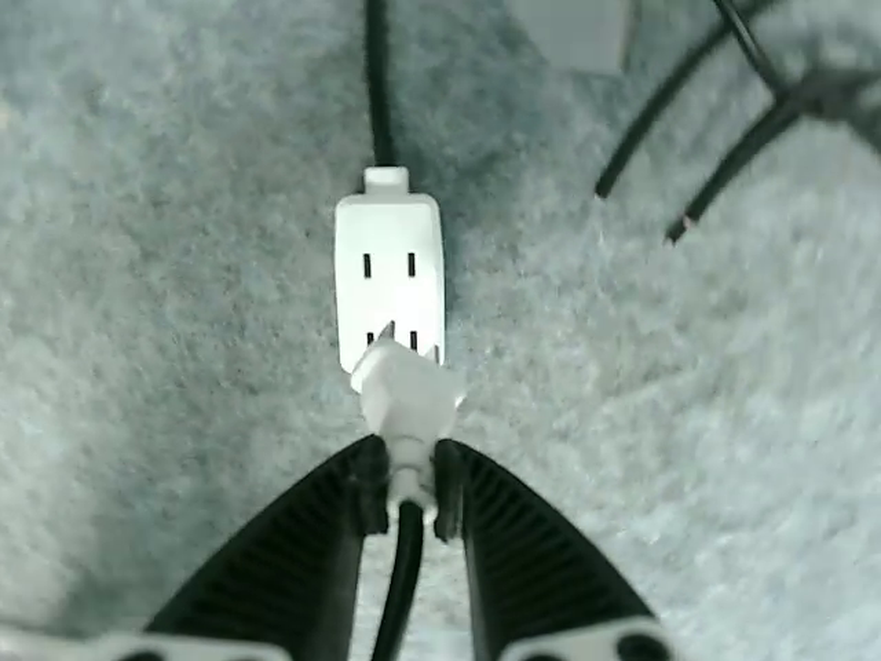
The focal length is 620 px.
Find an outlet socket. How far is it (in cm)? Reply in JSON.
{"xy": [390, 262], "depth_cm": 16.4}
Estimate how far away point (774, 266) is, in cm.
19.9
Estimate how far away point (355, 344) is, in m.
0.169
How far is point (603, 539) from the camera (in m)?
0.220
